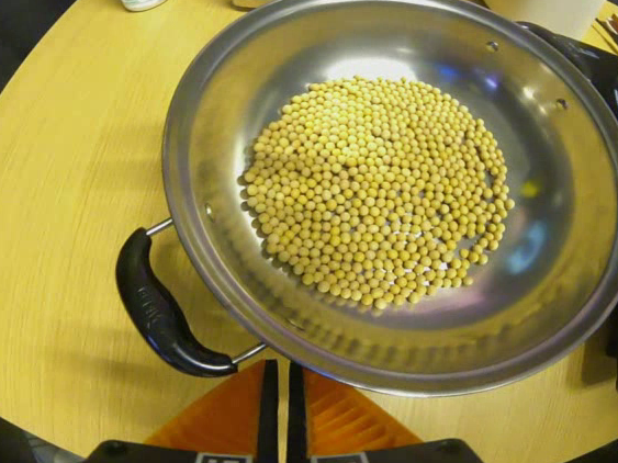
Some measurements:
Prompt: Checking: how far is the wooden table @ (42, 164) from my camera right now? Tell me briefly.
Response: The z-distance from the camera to the wooden table @ (42, 164) is 0.239 m.

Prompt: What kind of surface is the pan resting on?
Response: It is resting on a light, yellowish table with a wood-grain look.

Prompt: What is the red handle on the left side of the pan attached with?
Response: The handle is black, not red; metal rods attach it.

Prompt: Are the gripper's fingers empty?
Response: Yes, there is nothing held between the gripper's fingers.

